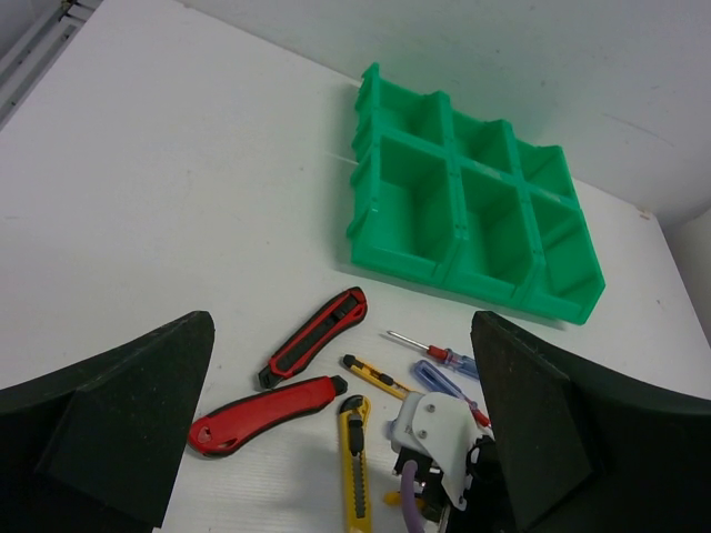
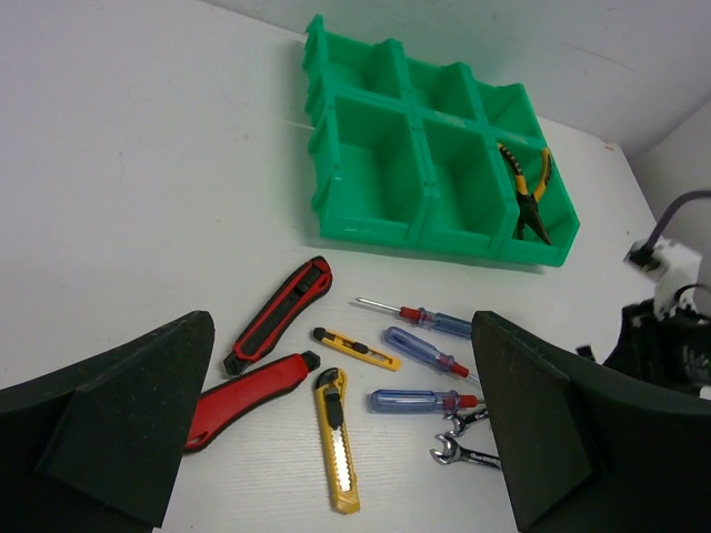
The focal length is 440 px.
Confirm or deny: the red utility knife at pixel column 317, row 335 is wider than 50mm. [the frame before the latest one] No.
